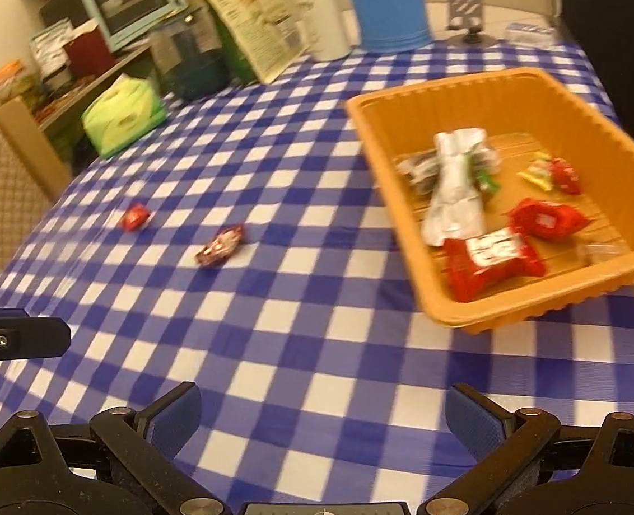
the spot at x=506, y=153 vs the spot at x=189, y=405, which is further away

spot at x=506, y=153

What's nearer the camera in this picture, the spot at x=186, y=372 or the spot at x=38, y=448?

spot at x=38, y=448

how far between the spot at x=102, y=197 and the spot at x=506, y=153
Measure in meters. Digits only.

0.525

What depth would a depth sensor at the camera report for the spot at x=362, y=383 (meters)? Digits only.

0.258

What's the distance to the spot at x=102, y=197 from the camera position (meters)? Digits only.

0.547

